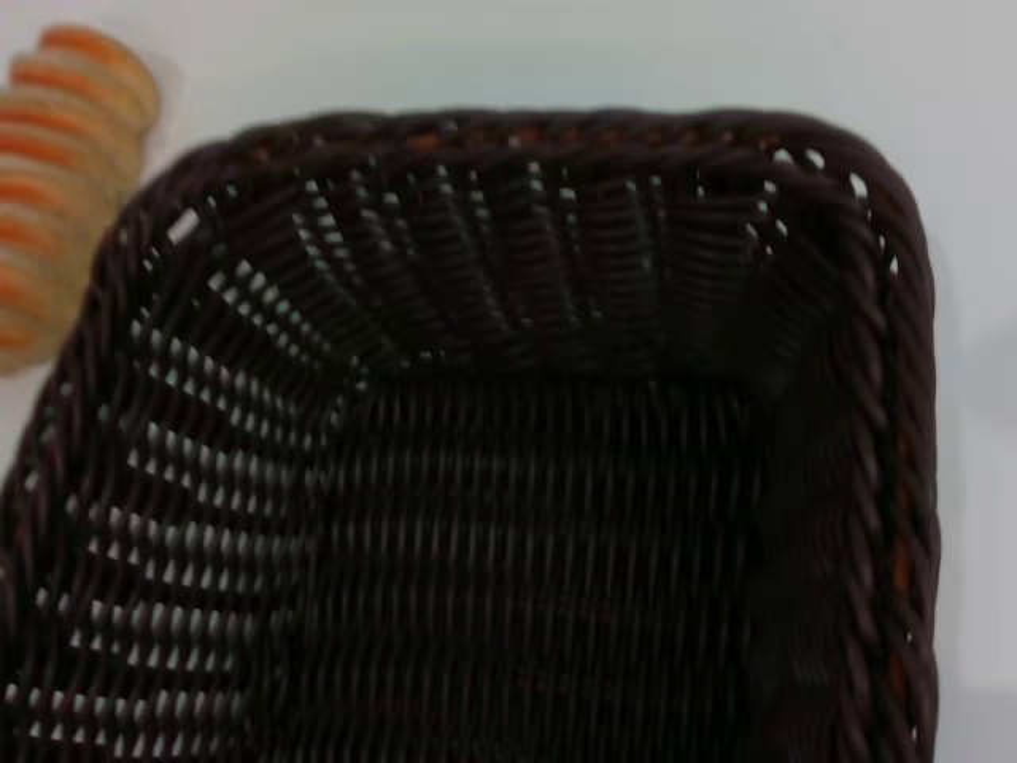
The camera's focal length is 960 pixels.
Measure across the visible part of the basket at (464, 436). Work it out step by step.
Physical size ≈ 19.9 cm
Edge pixels: (26, 437), (933, 437)
Size in pixels = 933 - 26 = 907 px
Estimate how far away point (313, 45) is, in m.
0.382
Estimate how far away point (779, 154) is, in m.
0.205
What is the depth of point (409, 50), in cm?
36.8
